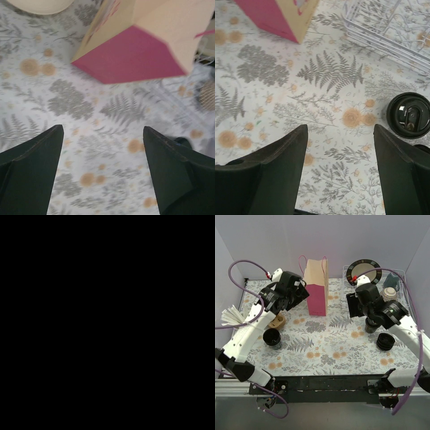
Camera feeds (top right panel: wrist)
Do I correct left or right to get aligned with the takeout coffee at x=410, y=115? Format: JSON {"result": "right"}
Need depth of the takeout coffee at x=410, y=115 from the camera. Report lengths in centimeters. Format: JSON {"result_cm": 33.3}
